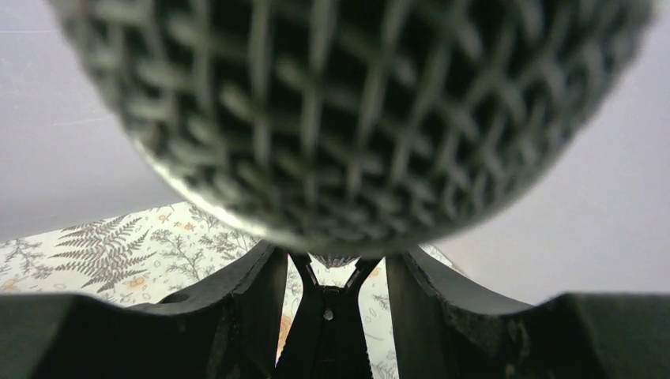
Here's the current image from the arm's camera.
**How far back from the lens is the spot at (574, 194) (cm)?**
roughly 30.2 cm

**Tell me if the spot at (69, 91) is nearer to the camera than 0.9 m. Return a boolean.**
true

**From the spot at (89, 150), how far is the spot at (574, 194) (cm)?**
roughly 54.7 cm

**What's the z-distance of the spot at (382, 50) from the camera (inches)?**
roughly 1.9 in

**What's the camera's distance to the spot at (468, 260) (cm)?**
roughly 43.2 cm

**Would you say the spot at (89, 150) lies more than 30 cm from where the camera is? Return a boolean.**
true

